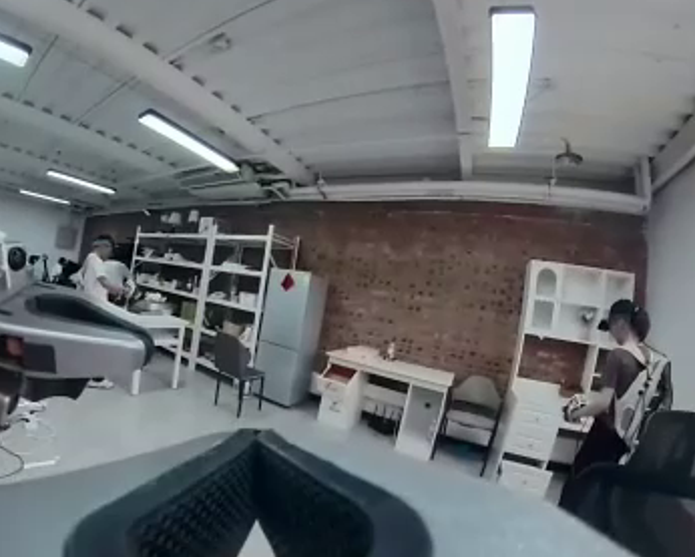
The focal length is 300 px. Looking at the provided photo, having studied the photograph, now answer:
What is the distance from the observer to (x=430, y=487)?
2.151m

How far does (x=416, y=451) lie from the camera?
2.701m

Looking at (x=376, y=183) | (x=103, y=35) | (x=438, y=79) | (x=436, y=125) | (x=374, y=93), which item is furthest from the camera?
(x=376, y=183)

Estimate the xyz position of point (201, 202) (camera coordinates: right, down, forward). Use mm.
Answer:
(-2413, -1335, 4622)

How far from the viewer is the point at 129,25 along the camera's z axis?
1297mm

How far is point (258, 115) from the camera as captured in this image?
2603 millimetres

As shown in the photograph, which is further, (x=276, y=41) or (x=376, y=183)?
(x=376, y=183)

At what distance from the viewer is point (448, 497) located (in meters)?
2.039

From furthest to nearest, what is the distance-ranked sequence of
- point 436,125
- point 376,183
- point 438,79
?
point 376,183 > point 436,125 > point 438,79

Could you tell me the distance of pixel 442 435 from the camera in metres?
3.067

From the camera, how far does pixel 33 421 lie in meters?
1.277

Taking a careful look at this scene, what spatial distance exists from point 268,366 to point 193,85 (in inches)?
114.62

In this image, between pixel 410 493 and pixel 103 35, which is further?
pixel 410 493

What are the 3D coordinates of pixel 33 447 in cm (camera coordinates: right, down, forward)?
(-190.0, 112.6, 108.2)

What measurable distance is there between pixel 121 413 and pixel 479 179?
13.990 ft

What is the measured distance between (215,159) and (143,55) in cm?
128.8

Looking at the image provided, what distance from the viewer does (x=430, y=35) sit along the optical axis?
158.5cm

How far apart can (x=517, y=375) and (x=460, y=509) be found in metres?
1.466

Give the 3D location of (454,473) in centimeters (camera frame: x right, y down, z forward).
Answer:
(100.9, 164.7, 242.4)

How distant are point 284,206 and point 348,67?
7.879ft

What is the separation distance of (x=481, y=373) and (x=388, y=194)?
6.792 ft

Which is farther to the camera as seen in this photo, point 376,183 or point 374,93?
point 376,183

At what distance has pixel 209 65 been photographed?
184.7cm
